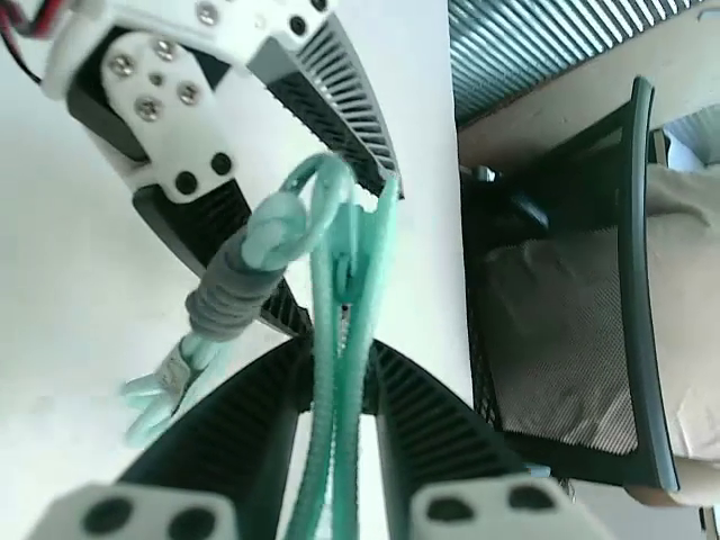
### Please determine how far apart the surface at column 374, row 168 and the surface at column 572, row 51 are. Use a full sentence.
Between the surface at column 374, row 168 and the surface at column 572, row 51, the distance is 1.106 m.

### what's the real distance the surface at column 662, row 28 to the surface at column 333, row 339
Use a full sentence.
Between the surface at column 662, row 28 and the surface at column 333, row 339, the distance is 1.188 m.

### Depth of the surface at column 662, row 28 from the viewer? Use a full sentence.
The surface at column 662, row 28 lies at roughly 1.017 m from the camera.

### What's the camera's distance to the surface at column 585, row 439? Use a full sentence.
From the lens, the surface at column 585, row 439 is about 0.688 m away.

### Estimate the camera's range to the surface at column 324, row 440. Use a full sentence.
The estimated depth of the surface at column 324, row 440 from the camera is 0.113 m.

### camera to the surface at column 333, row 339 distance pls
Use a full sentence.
The distance from the camera to the surface at column 333, row 339 is 0.118 m.

